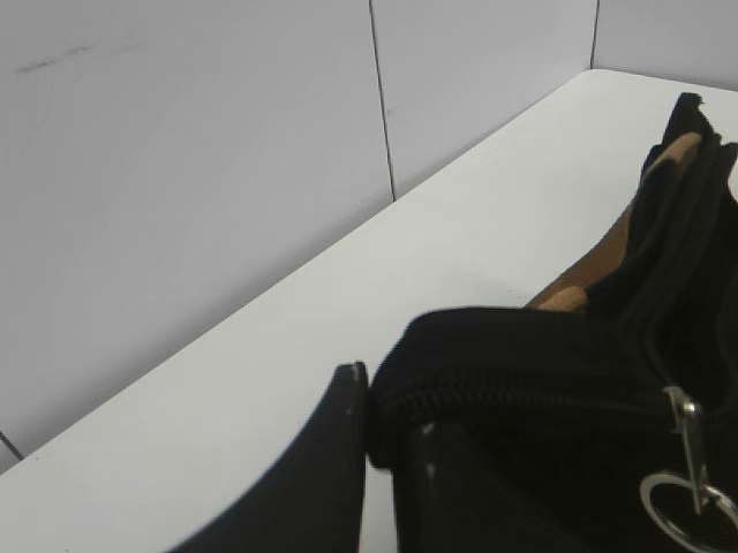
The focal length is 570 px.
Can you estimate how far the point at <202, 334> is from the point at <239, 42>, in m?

around 0.215 m

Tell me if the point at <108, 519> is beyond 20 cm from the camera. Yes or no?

yes

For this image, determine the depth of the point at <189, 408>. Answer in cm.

around 36.3 cm

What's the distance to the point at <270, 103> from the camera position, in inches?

around 16.1 in

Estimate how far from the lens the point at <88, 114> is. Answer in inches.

around 12.9 in

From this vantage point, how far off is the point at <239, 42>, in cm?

around 37.5 cm

